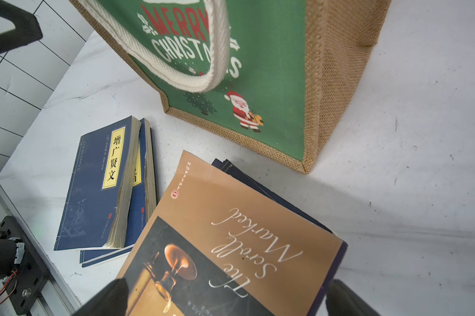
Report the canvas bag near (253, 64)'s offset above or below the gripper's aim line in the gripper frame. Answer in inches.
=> Up: 3.5 in
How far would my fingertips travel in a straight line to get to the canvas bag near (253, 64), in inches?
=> About 5.7 in
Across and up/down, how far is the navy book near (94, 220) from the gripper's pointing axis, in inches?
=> Left: 7.2 in and down: 3.6 in
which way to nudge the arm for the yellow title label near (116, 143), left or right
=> Left
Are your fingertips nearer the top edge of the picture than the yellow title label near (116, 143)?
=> No
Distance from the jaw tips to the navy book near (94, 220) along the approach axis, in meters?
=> About 0.160 m
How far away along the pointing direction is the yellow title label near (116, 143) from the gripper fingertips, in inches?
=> About 9.4 in
